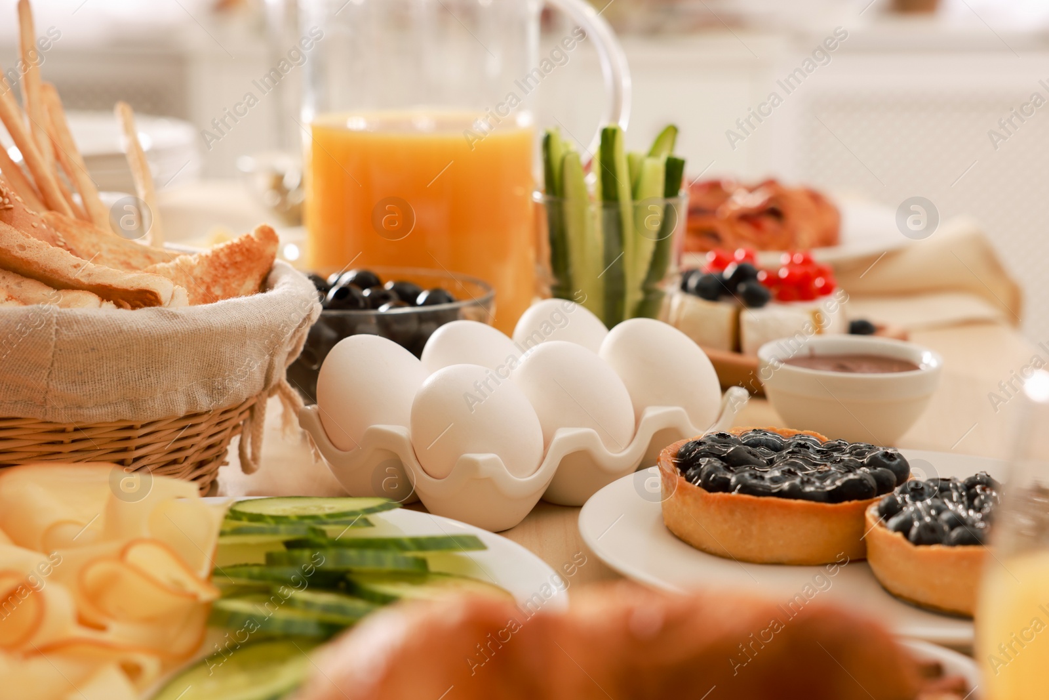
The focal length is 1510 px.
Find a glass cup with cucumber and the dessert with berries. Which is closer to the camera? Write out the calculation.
Glass cup with cucumber: pixel (613, 224), depth ≈ 79.1 cm
Dessert with berries: pixel (776, 493), depth ≈ 55.9 cm
Depths: 55.9 < 79.1
Closer to the camera: dessert with berries
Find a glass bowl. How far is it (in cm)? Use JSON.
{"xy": [391, 319], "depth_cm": 69.6}
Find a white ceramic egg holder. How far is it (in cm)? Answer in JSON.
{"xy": [488, 472], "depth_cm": 59.0}
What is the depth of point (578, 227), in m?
0.80
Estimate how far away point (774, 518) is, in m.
0.55
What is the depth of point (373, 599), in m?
0.49
